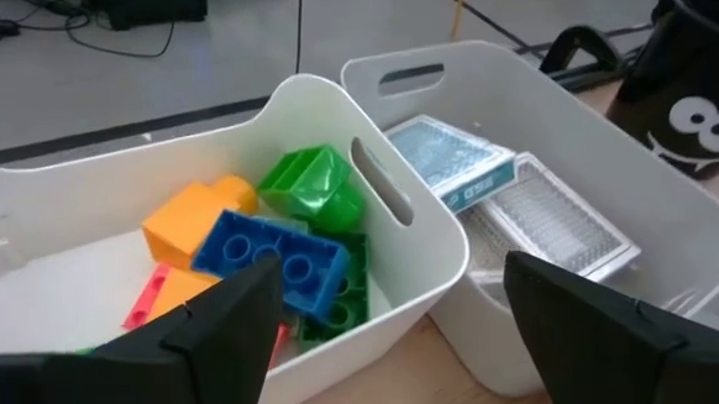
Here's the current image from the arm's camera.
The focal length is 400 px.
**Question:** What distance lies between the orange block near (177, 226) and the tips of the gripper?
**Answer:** around 0.13m

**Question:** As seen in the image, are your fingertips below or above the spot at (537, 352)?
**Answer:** above

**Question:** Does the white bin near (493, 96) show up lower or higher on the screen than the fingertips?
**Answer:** higher

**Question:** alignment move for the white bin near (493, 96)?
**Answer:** right 0.09m / up 0.02m

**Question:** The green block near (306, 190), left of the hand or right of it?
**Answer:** left

